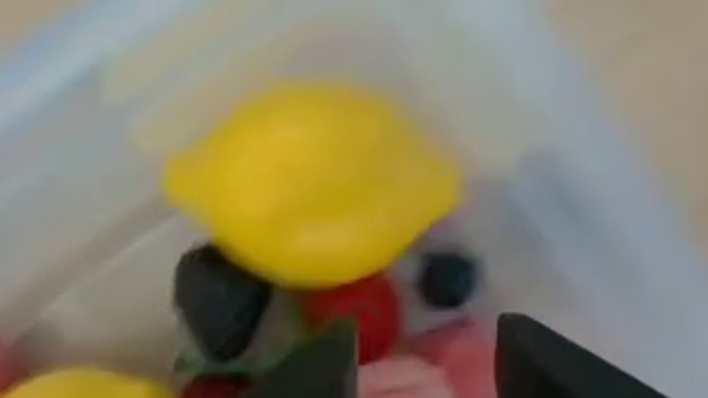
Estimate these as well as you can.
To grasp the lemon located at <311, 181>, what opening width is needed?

Roughly 4.7cm.

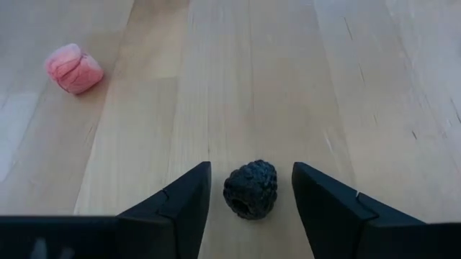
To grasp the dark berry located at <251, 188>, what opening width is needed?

Roughly 2.3cm.

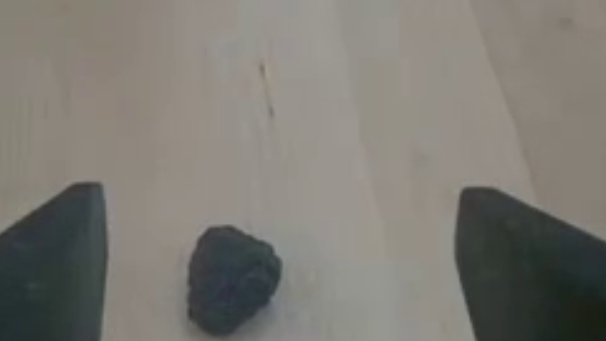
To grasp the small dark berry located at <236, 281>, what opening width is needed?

Roughly 2.2cm.

